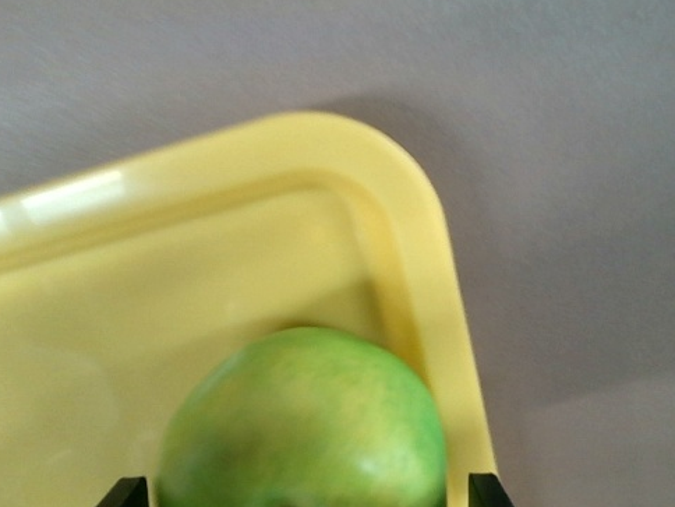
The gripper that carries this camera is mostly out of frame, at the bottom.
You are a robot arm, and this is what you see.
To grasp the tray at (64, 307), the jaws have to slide left.
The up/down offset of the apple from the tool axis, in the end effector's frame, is 19 millimetres up.
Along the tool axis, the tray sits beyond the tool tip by 19 millimetres.
